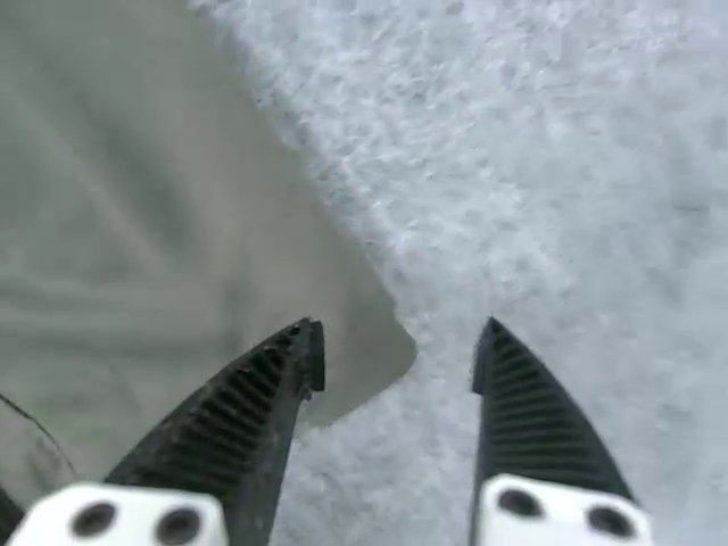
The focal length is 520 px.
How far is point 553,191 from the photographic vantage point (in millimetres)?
169

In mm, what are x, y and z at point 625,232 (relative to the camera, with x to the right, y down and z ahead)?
(91, -11, 177)

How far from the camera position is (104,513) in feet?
0.242

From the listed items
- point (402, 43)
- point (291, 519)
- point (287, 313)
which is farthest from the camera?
point (291, 519)

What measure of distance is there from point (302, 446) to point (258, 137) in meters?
0.118

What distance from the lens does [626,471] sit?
0.225 metres

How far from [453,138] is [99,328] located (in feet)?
0.432

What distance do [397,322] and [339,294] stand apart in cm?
2.4

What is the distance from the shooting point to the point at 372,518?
0.219 metres

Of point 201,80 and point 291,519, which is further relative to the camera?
point 291,519

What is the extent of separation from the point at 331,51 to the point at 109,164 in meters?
0.074

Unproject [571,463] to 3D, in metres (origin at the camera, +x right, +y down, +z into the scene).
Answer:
(0.035, 0.032, 0.085)

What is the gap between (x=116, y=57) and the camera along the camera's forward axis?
0.144 meters

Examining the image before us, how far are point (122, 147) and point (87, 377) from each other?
3.23 inches

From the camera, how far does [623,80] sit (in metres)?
0.158

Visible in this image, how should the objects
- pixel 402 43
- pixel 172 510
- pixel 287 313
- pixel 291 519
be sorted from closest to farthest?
pixel 172 510 < pixel 402 43 < pixel 287 313 < pixel 291 519

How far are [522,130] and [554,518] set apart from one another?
12.0 centimetres

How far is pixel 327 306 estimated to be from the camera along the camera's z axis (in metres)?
0.179

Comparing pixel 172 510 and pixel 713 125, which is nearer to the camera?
pixel 172 510

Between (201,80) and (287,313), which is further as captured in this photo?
(287,313)

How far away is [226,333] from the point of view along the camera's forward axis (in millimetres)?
179

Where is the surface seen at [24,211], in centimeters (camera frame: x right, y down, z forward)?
(-10.2, -1.7, 15.9)

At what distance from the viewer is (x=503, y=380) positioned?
10.8cm
